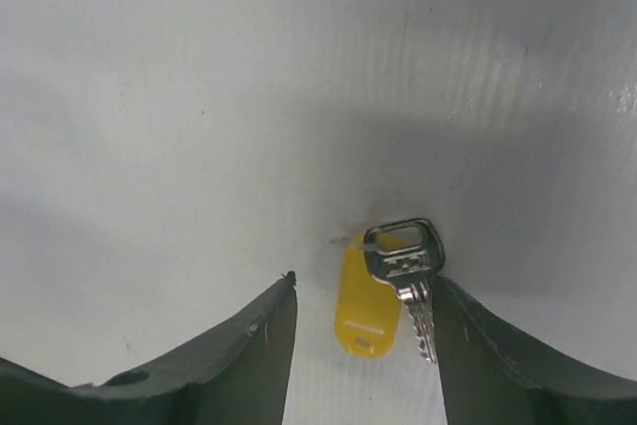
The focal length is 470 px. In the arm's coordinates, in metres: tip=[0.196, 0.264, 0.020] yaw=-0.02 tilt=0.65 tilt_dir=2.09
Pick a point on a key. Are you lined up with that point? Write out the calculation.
Key: at (370, 311)
Where the gripper would land, going straight down: (370, 280)
Offset right in the image ≈ 0.000 m
Offset up in the image ≈ -0.011 m
Image right, in the arm's axes = (cos(yaw), sin(yaw)) = (cos(-0.02), sin(-0.02)) = (1.000, -0.020)
Image up, in the arm's axes = (-sin(yaw), cos(yaw)) = (0.020, 1.000)
Move = offset right · image right + offset up · image up = 0.000 · (1.000, -0.020) + (-0.011) · (0.020, 1.000) = (0.000, -0.011) m
Goal = tip + move = (0.196, 0.264) + (0.000, -0.011) = (0.196, 0.253) m
Length of the move = √(0.000² + (-0.011)²) = 0.011 m
Lined up (within 0.02 m)? 0.011 < 0.02, so yes
